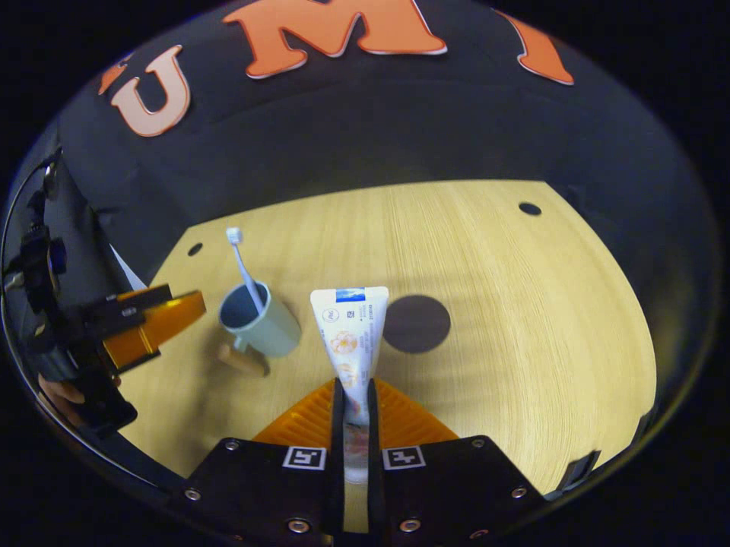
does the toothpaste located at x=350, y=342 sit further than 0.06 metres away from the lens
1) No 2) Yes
2) Yes
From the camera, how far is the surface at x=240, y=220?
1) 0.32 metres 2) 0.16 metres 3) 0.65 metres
3) 0.65 metres
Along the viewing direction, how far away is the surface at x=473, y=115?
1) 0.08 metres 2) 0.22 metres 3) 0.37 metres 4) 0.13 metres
3) 0.37 metres
